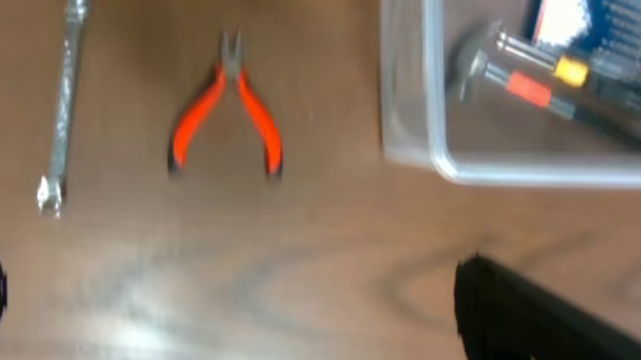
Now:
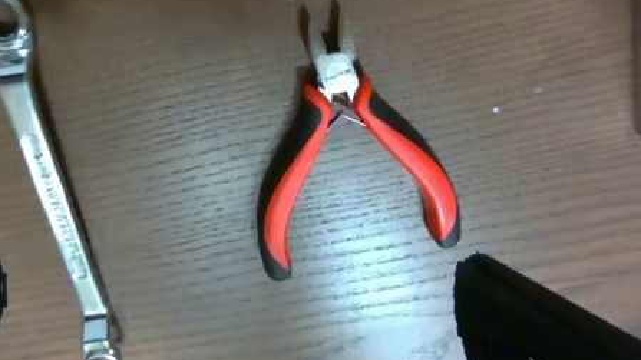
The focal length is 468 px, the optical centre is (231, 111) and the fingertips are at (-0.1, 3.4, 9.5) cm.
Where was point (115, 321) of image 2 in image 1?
[65, 183]
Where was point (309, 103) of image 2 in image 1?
[214, 73]
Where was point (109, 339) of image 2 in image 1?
[58, 190]
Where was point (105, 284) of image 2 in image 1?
[68, 158]
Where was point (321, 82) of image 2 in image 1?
[222, 61]
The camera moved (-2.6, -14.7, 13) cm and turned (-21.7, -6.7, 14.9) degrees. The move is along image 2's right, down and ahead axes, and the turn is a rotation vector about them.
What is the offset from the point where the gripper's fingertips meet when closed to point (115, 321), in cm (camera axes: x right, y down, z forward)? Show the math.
In image 1: (65, 183)
Lens distortion: small
Corrected for the turn = (65, 183) rotated by (21.7, 6.7, -14.9) degrees = (125, 38)
Shift in y = 38 - 321 = -283 px
Pixels from centre = 38 - 111 = -73 px
Depth = (focal length × move down - pixels from centre × move ahead) / shift = (468 × (-14.7) - (-73) × 13) / (-283) = (-6879.6 - (-949)) / (-283) = -5930.6 / (-283) = 21.0 cm
Right of the camera = (x - centre x) × depth / focal length = (115 - 231) × 21.0 / 468 = -5.2 cm
Down from the camera = (y - centre y) × depth / focal length = (321 - 111) × 21.0 / 468 = 9.4 cm
From the fingertips = (right, down, depth) - fingertips = (-5.2, 9.4, 21.0) - (-0.1, 3.4, 9.5) = (-5.1, 6.0, 11.5) cm
Between the fingers? no
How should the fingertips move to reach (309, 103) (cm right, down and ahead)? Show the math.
In image 1: (214, 73)
Lens distortion: small
Corrected for the turn = (214, 73) rotated by (21.7, 6.7, -14.9) degrees = (235, -120)
Shift in y = -120 - 103 = -223 px
Pixels from centre = -120 - 111 = -231 px
Depth = (focal length × move down - pixels from centre × move ahead) / shift = (468 × (-14.7) - (-231) × 13) / (-223) = (-6879.6 - (-3003)) / (-223) = -3876.6 / (-223) = 17.4 cm
Right of the camera = (x - centre x) × depth / focal length = (309 - 231) × 17.4 / 468 = 2.9 cm
Down from the camera = (y - centre y) × depth / focal length = (103 - 111) × 17.4 / 468 = -0.3 cm
From the fingertips = (right, down, depth) - fingertips = (2.9, -0.3, 17.4) - (-0.1, 3.4, 9.5) = (3.0, -3.7, 7.9) cm
Between the fingers? no
